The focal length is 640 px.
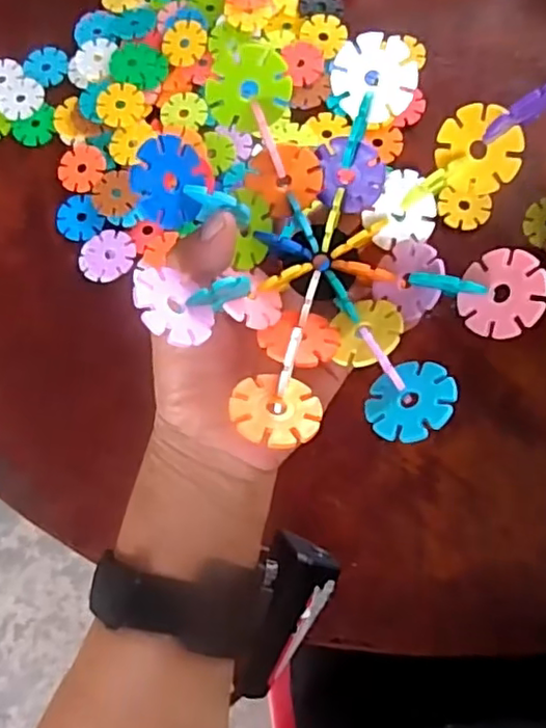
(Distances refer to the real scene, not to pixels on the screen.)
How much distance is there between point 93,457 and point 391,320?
0.682 ft

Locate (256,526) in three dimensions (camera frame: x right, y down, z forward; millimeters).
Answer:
(-7, 69, 282)

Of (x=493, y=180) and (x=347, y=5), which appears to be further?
(x=347, y=5)

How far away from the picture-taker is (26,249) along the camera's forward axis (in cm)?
40.5

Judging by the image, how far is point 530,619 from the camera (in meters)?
0.336

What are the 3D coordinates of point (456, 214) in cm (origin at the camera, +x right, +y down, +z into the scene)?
(11.2, -9.2, 39.1)

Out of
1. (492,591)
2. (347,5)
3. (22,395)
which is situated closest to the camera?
(492,591)

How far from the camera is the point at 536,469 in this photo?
35.7 centimetres

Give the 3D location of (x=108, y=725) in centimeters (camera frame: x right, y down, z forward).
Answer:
(-6.3, 13.8, 25.5)

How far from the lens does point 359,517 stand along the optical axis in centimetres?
35.4

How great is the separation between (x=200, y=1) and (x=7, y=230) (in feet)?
0.667

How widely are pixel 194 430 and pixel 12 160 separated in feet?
0.883

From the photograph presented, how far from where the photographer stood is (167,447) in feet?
0.885

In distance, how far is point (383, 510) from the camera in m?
0.354

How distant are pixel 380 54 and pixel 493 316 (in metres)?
0.102

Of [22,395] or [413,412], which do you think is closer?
[413,412]

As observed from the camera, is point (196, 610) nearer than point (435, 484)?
Yes

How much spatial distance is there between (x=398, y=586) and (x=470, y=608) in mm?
37

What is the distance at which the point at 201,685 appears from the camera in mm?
265

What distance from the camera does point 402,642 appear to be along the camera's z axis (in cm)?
34.0

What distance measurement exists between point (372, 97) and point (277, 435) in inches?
5.10

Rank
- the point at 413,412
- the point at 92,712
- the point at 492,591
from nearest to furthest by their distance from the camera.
the point at 413,412 < the point at 92,712 < the point at 492,591

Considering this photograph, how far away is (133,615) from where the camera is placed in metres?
0.255
